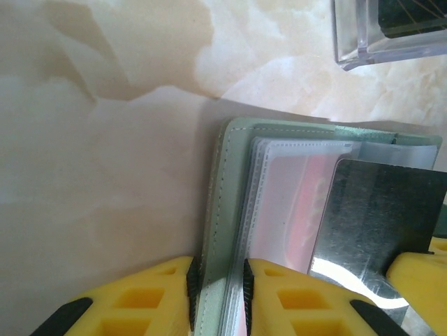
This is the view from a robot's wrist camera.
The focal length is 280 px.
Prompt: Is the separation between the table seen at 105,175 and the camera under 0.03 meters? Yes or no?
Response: no

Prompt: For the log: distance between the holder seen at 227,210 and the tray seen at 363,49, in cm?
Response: roughly 7.9 centimeters

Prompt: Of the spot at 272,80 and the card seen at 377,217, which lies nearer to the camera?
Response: The spot at 272,80 is in front.

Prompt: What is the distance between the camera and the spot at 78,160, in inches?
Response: The camera is 2.6 inches from the spot at 78,160.

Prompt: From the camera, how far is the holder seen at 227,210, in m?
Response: The camera is 0.090 meters from the holder seen at 227,210.

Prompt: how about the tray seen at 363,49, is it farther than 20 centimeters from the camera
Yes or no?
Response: no

